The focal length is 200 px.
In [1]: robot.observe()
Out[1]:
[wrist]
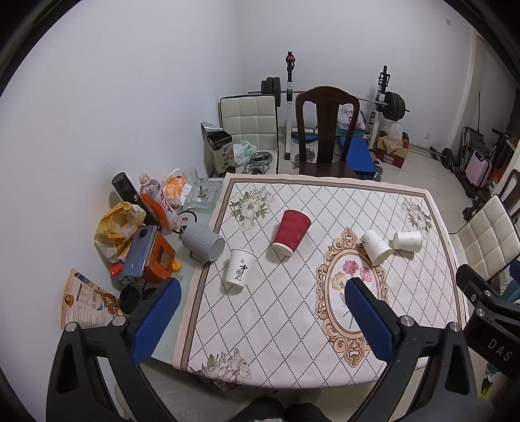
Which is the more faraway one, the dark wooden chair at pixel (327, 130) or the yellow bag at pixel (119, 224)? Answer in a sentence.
The dark wooden chair lies farther out.
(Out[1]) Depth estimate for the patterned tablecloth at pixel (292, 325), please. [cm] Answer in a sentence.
It's about 42.4 cm away.
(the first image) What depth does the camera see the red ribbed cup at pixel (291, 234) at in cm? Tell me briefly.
Estimated at 51.1 cm.
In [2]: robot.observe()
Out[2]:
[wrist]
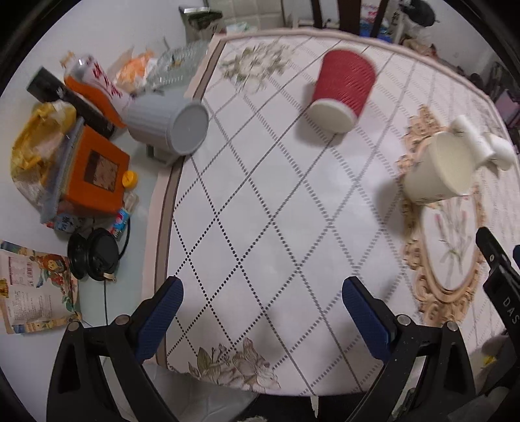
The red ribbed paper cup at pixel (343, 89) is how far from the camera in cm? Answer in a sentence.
The red ribbed paper cup at pixel (343, 89) sits about 18.0 cm away.
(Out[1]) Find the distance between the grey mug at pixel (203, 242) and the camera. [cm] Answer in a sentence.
I'd say 50.0 cm.
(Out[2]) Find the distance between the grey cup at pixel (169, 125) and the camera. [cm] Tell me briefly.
19.1 cm from the camera.
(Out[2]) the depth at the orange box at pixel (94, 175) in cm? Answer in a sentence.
I'd estimate 20.7 cm.
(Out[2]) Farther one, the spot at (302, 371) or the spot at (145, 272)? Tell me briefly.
The spot at (145, 272), by depth.
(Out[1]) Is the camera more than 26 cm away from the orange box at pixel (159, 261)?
Yes.
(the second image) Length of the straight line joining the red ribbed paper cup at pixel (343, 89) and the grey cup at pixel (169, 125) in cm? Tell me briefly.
Roughly 20.4 cm in a straight line.
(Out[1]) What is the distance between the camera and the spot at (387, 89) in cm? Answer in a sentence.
That's 156.2 cm.
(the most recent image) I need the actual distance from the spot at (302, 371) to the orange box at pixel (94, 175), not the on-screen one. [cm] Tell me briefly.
About 37.8 cm.
